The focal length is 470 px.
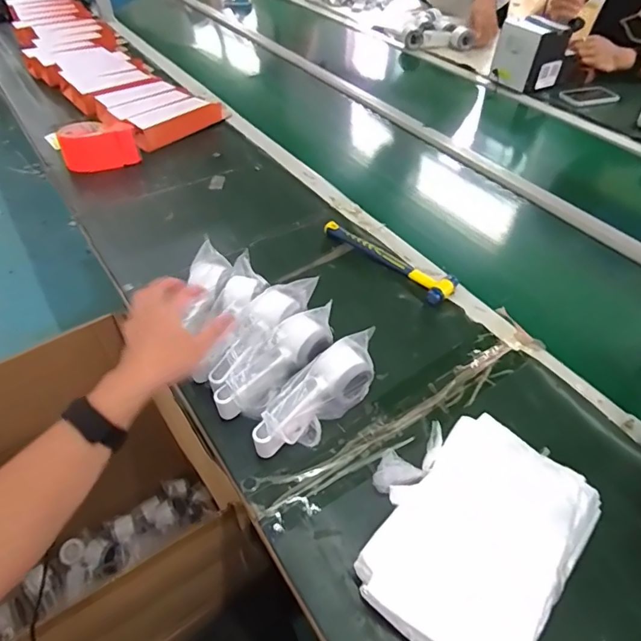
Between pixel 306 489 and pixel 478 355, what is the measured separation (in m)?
0.294

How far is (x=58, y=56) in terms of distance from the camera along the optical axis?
122.5cm

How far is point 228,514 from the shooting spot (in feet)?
1.984

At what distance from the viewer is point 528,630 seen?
39.7 cm

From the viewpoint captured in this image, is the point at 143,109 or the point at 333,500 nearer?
the point at 333,500

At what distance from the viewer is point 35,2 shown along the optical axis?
161.6 cm

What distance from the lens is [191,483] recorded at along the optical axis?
122.5 cm

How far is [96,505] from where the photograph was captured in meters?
1.127

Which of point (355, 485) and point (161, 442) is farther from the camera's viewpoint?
point (161, 442)

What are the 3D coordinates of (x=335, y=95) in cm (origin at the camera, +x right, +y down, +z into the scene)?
(6.4, -93.6, 196.6)

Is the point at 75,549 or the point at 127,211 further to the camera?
the point at 75,549

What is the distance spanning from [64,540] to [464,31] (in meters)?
1.784

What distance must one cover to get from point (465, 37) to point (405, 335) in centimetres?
123.7

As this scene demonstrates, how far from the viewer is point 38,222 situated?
2.012m

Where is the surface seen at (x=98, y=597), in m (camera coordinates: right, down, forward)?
(-0.254, 0.318, 0.542)

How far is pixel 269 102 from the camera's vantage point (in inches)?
78.45

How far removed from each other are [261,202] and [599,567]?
0.728 metres

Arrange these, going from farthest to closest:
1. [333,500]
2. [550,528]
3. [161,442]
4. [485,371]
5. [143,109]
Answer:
[161,442]
[143,109]
[485,371]
[333,500]
[550,528]

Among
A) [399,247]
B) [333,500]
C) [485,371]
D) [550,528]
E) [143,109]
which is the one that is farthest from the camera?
[143,109]

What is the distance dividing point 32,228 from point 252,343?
1.851 metres

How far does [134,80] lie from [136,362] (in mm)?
940

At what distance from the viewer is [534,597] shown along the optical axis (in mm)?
413

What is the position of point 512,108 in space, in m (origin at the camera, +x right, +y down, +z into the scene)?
(0.528, -0.582, 1.296)
